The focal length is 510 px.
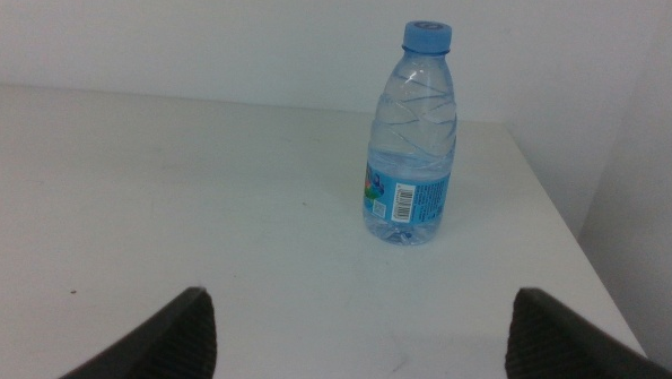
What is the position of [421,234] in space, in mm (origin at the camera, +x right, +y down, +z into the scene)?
(69, 36, 410)

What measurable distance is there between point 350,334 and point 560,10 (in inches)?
17.87

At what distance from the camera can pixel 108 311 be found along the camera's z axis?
0.329 m

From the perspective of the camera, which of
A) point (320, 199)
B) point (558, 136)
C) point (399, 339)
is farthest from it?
point (558, 136)

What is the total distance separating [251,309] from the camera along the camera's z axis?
34.2cm

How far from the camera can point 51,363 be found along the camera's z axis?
0.293 m

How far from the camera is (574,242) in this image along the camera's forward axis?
1.437 feet

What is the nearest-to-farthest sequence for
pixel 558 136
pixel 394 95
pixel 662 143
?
1. pixel 394 95
2. pixel 662 143
3. pixel 558 136

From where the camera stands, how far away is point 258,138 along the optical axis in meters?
0.555

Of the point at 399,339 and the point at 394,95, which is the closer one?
the point at 399,339

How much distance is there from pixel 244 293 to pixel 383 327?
97 millimetres

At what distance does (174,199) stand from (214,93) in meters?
0.234

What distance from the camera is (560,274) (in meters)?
0.399

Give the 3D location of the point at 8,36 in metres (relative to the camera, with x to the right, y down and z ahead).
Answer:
(-0.386, -0.180, 0.604)

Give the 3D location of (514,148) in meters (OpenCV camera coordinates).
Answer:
(0.206, -0.047, 0.590)

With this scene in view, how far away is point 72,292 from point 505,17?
51.2cm

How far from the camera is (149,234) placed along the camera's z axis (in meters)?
0.398

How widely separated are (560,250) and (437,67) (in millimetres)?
191

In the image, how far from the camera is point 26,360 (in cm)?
29.3

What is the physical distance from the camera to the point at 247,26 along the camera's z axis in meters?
0.593

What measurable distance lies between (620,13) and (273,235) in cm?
46.9

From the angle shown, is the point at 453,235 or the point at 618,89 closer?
the point at 453,235

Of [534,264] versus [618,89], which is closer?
[534,264]
